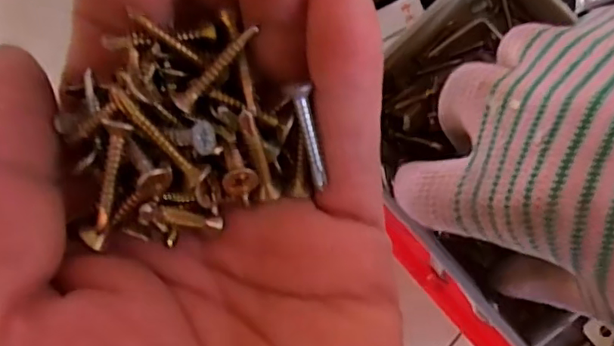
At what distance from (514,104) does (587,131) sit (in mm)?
26

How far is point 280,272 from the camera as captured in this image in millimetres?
135

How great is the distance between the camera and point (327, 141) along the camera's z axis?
13.3 centimetres

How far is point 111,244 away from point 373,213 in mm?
60

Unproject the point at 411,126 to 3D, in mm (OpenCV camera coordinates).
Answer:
(45, -20, 243)

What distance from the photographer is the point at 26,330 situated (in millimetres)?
105

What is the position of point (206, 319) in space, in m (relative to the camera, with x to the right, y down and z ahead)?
(-0.023, 0.033, 0.131)

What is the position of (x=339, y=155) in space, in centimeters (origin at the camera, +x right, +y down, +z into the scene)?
(0.8, -0.4, 13.4)

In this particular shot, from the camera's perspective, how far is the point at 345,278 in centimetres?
13.3

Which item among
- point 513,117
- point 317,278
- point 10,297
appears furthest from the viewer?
point 513,117

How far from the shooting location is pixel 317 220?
13.7 centimetres

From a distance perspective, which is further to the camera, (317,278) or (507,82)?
(507,82)

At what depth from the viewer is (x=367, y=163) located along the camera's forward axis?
136 mm

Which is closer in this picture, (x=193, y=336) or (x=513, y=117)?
(x=193, y=336)

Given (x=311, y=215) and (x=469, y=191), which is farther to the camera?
(x=469, y=191)

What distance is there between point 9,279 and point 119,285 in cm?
2.0

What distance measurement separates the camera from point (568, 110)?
0.510ft

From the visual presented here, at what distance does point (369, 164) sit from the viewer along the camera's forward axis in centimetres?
13.6

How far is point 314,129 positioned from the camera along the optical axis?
5.17 inches

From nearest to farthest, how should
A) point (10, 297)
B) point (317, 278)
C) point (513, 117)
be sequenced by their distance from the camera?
point (10, 297)
point (317, 278)
point (513, 117)

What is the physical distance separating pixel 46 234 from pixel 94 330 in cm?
2.3

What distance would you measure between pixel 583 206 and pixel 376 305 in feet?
0.204
